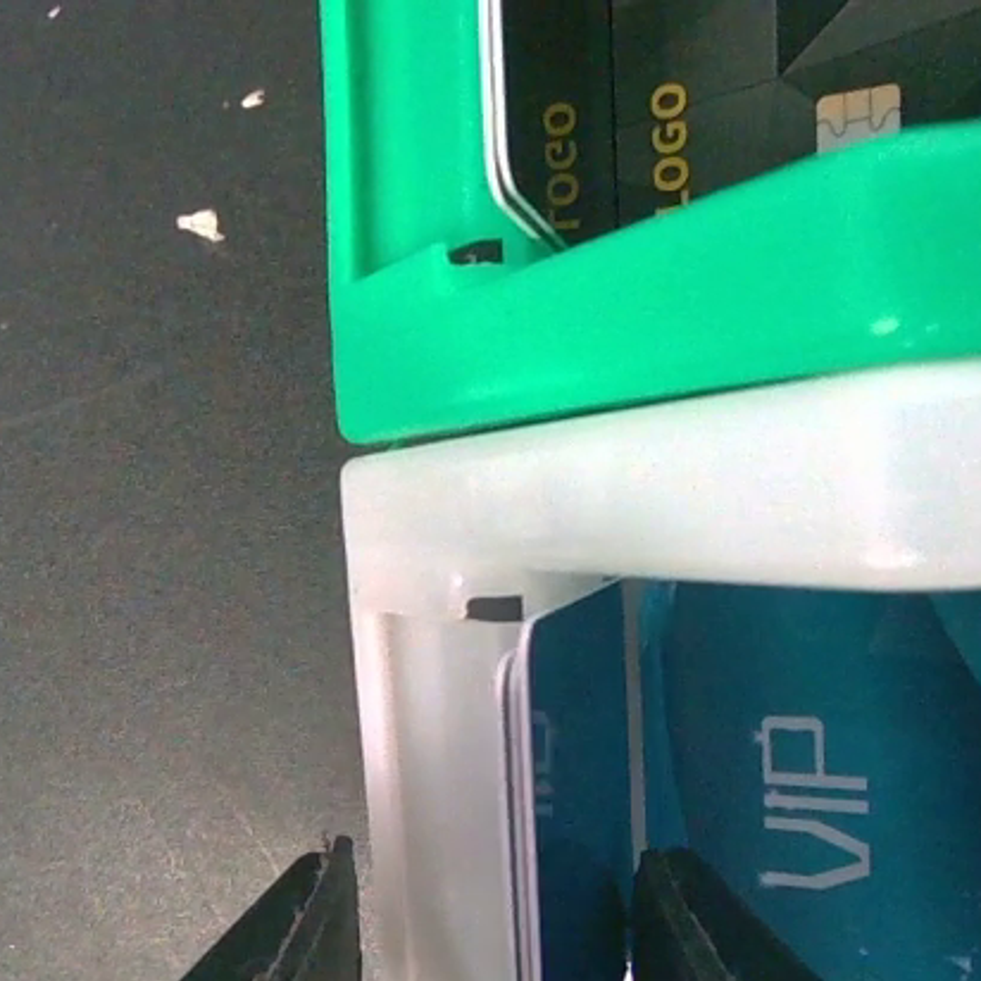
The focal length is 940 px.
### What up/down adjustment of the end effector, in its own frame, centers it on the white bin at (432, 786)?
0.016 m up.

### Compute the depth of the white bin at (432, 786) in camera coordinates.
Depth: 0.086 m.

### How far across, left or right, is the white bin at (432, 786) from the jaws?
Just about 0.006 m to the left.

